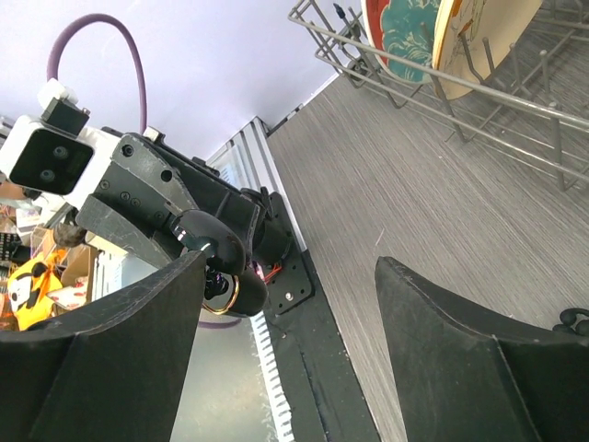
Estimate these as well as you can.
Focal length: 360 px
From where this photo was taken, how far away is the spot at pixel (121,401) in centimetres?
Roughly 8.0 centimetres.
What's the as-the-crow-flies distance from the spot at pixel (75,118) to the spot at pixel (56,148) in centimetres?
Roughly 2.5 centimetres.
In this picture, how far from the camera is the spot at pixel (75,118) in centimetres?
Roughly 23.9 centimetres.
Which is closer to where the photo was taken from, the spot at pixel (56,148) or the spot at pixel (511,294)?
The spot at pixel (56,148).
